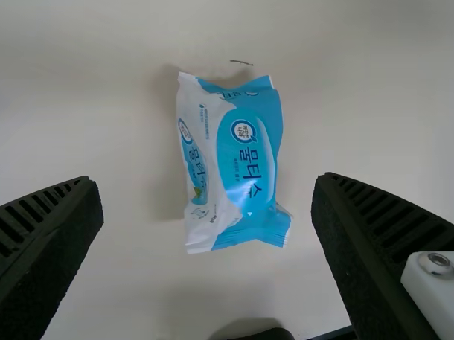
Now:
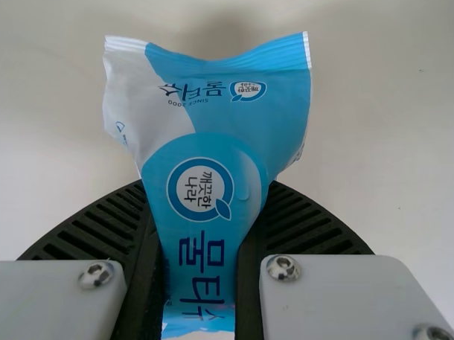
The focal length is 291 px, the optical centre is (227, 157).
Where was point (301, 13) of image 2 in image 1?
[267, 17]
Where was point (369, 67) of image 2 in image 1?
[303, 50]
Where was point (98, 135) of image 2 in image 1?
[146, 80]
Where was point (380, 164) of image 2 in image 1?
[313, 104]
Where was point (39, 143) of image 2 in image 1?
[101, 84]
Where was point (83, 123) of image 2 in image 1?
[136, 71]
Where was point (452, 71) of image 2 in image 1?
[340, 56]
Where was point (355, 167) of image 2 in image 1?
[301, 106]
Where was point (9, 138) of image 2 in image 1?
[76, 80]
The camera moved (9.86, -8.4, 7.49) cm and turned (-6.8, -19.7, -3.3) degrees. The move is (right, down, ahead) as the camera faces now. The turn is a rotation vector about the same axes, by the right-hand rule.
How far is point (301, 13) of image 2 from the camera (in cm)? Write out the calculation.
Same point in image 1: (267, 17)
Lens distortion: small
Corrected for the turn = (267, 17) rotated by (6.8, 19.7, 3.3) degrees = (398, -44)
Disparity in x = 398 − 301 = 97 px
Pixels from centre = 398 − 227 = 171 px
Depth = (focal length × move right − pixels from centre × move ahead) / disparity = (291 × 9.86 − 171 × 7.49) / 97 = (2869.26 − 1280.79) / 97 = 1588.47 / 97 = 16.4 cm
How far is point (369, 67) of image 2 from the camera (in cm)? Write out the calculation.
Same point in image 1: (303, 50)
Lens distortion: small
Corrected for the turn = (303, 50) rotated by (6.8, 19.7, 3.3) degrees = (444, -7)
Disparity in x = 444 − 369 = 75 px
Pixels from centre = 444 − 227 = 217 px
Depth = (focal length × move right − pixels from centre × move ahead) / disparity = (291 × 9.86 − 217 × 7.49) / 75 = (2869.26 − 1625.33) / 75 = 1243.93 / 75 = 16.6 cm
